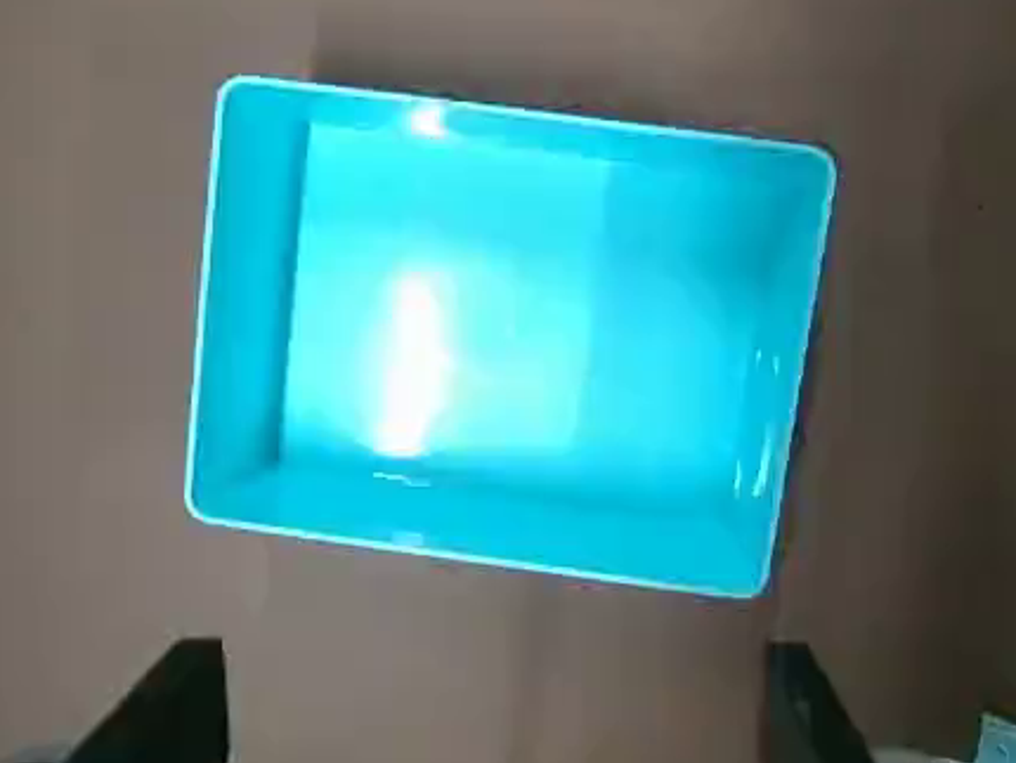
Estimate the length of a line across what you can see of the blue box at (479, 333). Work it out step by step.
Physical size ≈ 32.5 cm
Endpoints: (200, 297), (805, 376)
Apparent size = √((805 - 200)² + (376 - 297)²) = 610 px
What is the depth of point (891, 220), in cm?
56.1
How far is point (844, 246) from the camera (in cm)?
56.4
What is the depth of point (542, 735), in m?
0.61
